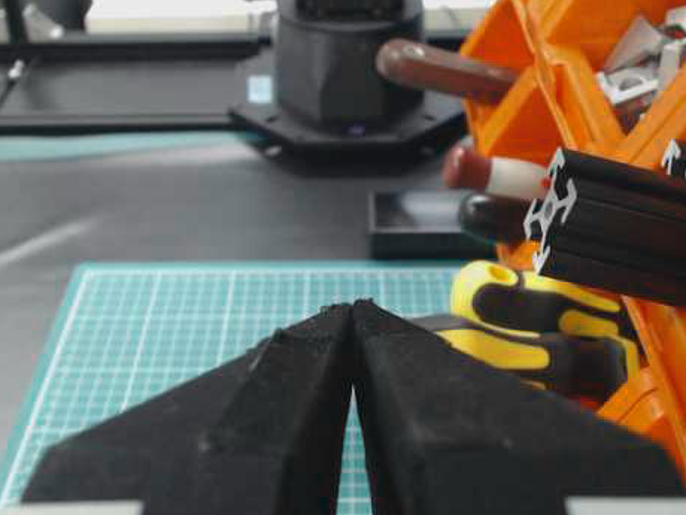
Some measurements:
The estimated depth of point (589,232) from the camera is 19 cm.
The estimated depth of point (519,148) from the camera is 42 cm.
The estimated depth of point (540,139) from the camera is 41 cm.
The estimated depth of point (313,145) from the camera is 72 cm.
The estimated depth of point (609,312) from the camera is 32 cm.
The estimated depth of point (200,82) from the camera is 86 cm.
